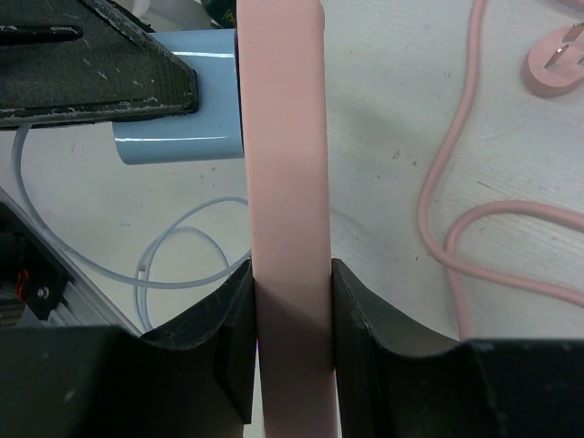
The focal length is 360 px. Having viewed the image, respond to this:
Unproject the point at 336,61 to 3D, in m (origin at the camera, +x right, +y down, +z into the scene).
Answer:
(0.030, -0.133, 0.291)

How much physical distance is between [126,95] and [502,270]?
0.751ft

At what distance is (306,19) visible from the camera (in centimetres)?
11.4

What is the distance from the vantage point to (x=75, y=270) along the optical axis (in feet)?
1.40

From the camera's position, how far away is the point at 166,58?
0.11 m

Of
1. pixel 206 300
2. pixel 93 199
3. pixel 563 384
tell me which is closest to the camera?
pixel 563 384

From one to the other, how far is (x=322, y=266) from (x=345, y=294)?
0.01 metres

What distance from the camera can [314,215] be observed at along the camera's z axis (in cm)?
12.1

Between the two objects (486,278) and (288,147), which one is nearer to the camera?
(288,147)

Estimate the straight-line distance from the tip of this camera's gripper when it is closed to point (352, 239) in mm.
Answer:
132

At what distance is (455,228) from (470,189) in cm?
2.8

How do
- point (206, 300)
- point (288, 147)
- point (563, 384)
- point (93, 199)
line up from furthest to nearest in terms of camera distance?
point (93, 199), point (288, 147), point (206, 300), point (563, 384)

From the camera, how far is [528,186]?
22.4 centimetres

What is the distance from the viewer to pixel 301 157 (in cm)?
12.0

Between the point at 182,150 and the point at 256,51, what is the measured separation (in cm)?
4.2

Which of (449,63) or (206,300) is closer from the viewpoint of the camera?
(206,300)

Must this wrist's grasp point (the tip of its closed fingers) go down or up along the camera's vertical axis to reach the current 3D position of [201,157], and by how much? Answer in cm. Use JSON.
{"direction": "up", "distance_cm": 4.2}

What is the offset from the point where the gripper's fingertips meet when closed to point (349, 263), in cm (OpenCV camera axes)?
(3.9, 1.1, 12.5)

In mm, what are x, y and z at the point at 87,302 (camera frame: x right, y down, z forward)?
(-246, 90, 411)

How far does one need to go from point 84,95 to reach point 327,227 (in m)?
0.09

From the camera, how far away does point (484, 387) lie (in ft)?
0.12

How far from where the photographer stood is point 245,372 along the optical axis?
0.348 feet

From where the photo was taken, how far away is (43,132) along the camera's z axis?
481 millimetres

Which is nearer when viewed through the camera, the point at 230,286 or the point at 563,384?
the point at 563,384

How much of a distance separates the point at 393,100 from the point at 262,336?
0.21 metres

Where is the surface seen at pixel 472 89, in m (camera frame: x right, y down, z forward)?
(0.118, -0.092, 0.243)

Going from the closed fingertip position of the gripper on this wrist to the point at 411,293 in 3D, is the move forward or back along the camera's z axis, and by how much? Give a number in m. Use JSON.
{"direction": "forward", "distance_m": 0.103}
